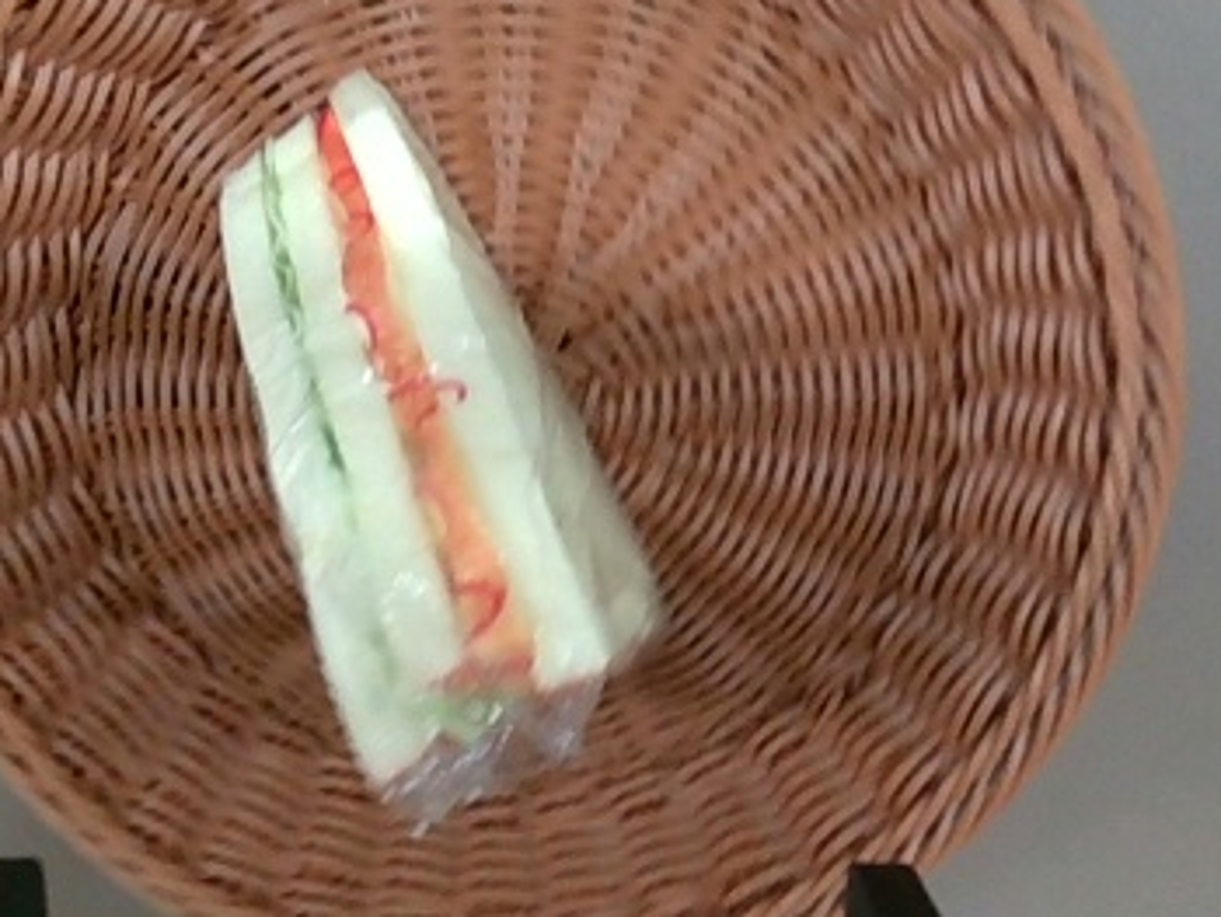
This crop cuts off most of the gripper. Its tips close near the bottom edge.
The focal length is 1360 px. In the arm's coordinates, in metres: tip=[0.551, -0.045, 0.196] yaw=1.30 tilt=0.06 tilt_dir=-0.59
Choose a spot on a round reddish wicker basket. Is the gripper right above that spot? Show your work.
Round reddish wicker basket: pixel (968, 120)
Going straight down, the gripper lands at: (492, 662)
Gap right in the picture: about 0.101 m
Gap up in the picture: about 0.091 m
Picture right, in the arm's axes = (cos(yaw), sin(yaw)) = (cos(1.30), sin(1.30)) = (0.267, 0.964)
Picture up, in the arm's axes = (-sin(yaw), cos(yaw)) = (-0.964, 0.267)
Move = gap right * picture right + gap up * picture up = 0.101 * (0.267, 0.964) + 0.091 * (-0.964, 0.267) = (-0.061, 0.122) m
Goal = tip + move = (0.551, -0.045) + (-0.061, 0.122) = (0.490, 0.077) m
Length of the move = sqrt((-0.061)^2 + 0.122^2) = 0.136 m
Lined up (within 0.02 m)? 0.136 >= 0.02, so no
